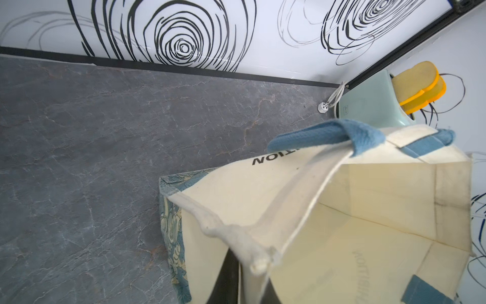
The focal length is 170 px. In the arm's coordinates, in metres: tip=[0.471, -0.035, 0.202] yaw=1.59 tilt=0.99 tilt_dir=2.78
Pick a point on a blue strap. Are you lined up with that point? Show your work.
Blue strap: pixel (336, 131)
Going straight down, the gripper lands at: (175, 241)
Error right in the picture: about 0.029 m
Error up in the picture: about 0.053 m
Picture right, in the arm's axes = (cos(yaw), sin(yaw)) = (cos(1.59), sin(1.59)) = (-0.019, 1.000)
Picture up, in the arm's axes = (-sin(yaw), cos(yaw)) = (-1.000, -0.019)
Move = error right * picture right + error up * picture up = 0.029 * (-0.019, 1.000) + 0.053 * (-1.000, -0.019) = (-0.054, 0.028) m
Goal = tip + move = (0.471, -0.035) + (-0.054, 0.028) = (0.417, -0.007) m
Length of the move = sqrt((-0.054)^2 + 0.028^2) = 0.061 m
Lined up (within 0.02 m)? 0.061 >= 0.02, so no
